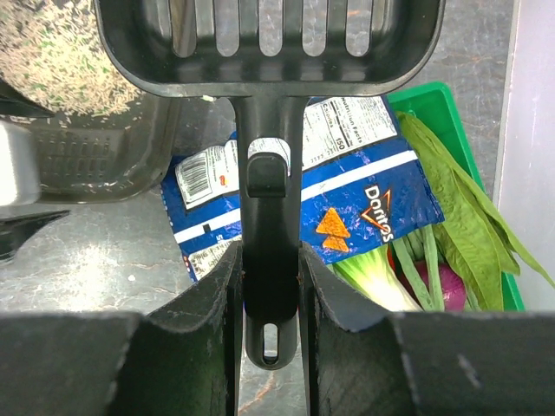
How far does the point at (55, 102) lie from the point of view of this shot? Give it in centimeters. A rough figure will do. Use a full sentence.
In camera coordinates, the point at (55, 102) has a depth of 38 centimeters.
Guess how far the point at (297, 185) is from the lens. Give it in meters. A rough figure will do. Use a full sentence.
Measured from the camera, the point at (297, 185) is 0.12 meters away.
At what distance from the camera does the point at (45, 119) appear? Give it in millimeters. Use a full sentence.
The z-distance from the camera to the point at (45, 119) is 382 millimeters.
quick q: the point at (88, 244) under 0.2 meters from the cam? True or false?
False
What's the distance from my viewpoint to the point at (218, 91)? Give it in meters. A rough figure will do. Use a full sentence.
In camera coordinates, the point at (218, 91) has a depth of 0.11 meters.
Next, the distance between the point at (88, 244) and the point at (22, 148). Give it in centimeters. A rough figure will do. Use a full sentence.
The point at (88, 244) and the point at (22, 148) sit about 25 centimeters from each other.
